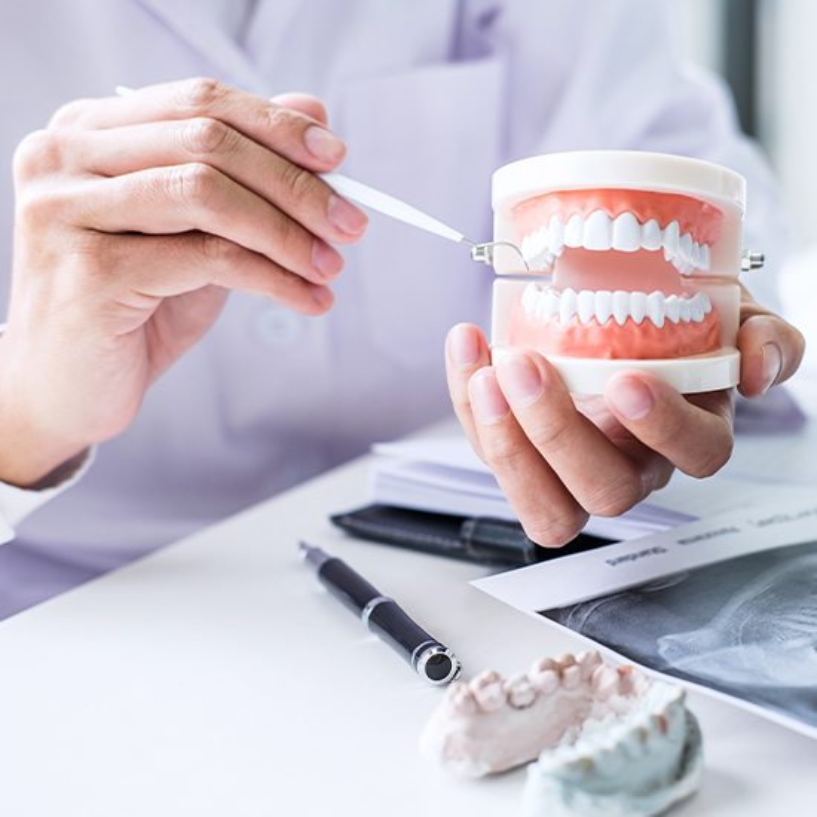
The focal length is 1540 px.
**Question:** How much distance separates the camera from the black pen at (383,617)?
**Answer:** Around 442 mm.

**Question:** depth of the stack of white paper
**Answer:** Around 519 mm.

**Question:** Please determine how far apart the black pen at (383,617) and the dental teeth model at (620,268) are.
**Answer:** The distance is about 127 mm.

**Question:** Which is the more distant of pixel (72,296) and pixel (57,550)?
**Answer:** The more distant is pixel (57,550).

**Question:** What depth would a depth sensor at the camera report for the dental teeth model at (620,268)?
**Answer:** Roughly 465 mm.

